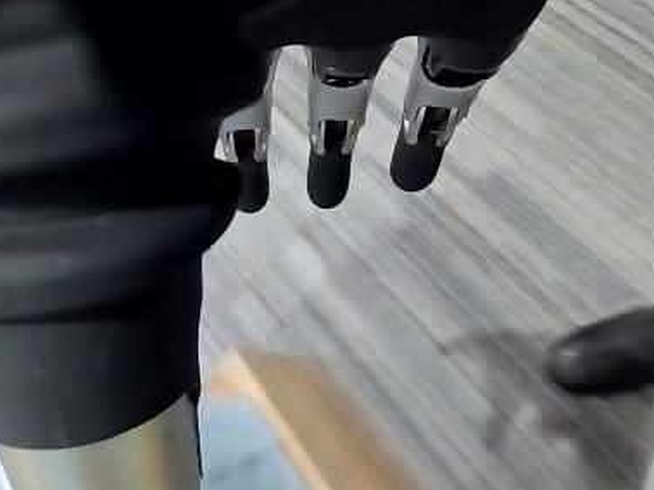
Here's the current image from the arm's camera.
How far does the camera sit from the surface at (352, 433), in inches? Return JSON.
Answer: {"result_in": 24.6}
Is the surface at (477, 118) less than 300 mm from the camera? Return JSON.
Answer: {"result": false}
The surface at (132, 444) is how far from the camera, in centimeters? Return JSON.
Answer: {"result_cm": 6.1}
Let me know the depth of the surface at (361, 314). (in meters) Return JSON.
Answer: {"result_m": 0.651}
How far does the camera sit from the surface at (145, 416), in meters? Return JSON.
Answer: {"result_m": 0.061}
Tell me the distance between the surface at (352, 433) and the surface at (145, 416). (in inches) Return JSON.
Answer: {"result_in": 23.7}
